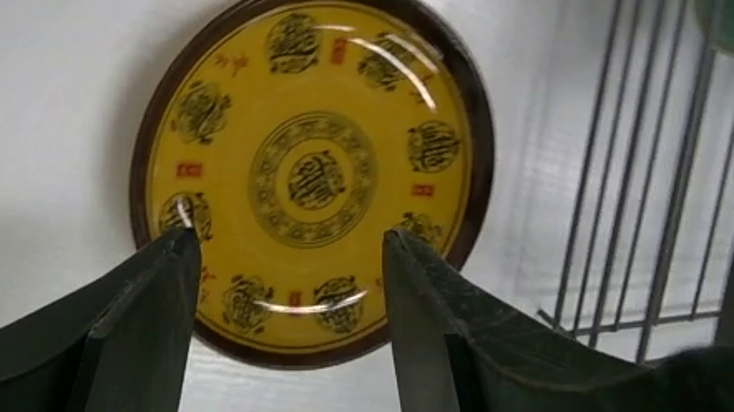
How far ahead, along the approach direction, is the yellow plate at 318,122 from the gripper fingers? (Unit: metres)
0.088
Give the horizontal offset in the image from the fingertips to the yellow plate at 318,122. (Unit: metres)
0.008 to the right
